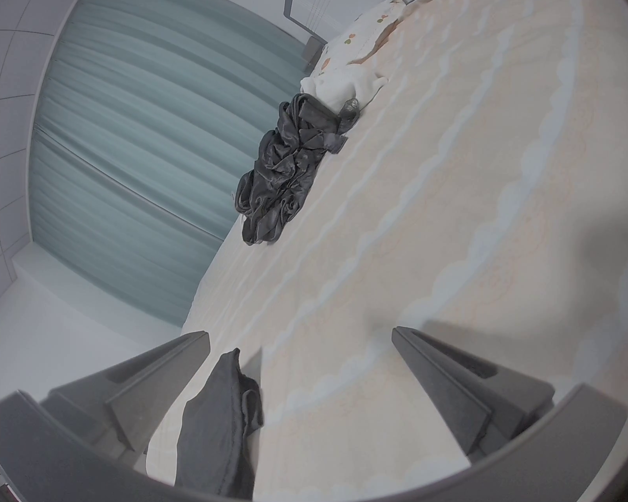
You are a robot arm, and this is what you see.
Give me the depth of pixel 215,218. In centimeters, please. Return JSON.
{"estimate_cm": 162.8}
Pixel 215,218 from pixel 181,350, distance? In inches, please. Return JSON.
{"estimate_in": 70.2}
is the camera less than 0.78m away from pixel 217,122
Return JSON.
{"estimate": false}
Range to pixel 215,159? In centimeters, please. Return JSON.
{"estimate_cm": 135.9}
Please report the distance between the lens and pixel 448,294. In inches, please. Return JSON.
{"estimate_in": 3.9}
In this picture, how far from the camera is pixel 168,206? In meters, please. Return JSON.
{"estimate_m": 1.469}
